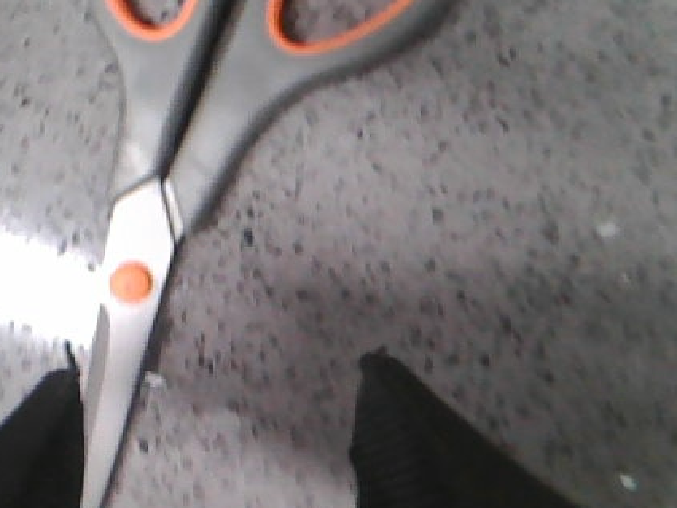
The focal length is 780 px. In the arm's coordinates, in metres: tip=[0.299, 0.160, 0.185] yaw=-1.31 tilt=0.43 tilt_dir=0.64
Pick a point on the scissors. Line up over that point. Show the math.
Scissors: at (203, 99)
Spot straight below the gripper: (274, 353)
Error right in the picture: about -0.012 m
Error up in the picture: about 0.059 m
Picture right, in the arm's axes = (cos(yaw), sin(yaw)) = (cos(-1.31), sin(-1.31)) = (0.258, -0.966)
Picture up, in the arm's axes = (-sin(yaw), cos(yaw)) = (0.966, 0.258)
Move = error right * picture right + error up * picture up = -0.012 * (0.258, -0.966) + 0.059 * (0.966, 0.258) = (0.054, 0.027) m
Goal = tip + move = (0.299, 0.160) + (0.054, 0.027) = (0.353, 0.187) m
Distance to move = sqrt(0.054^2 + 0.027^2) = 0.060 m
Lined up to begin with (within 0.02 m)? 0.060 >= 0.02, so no
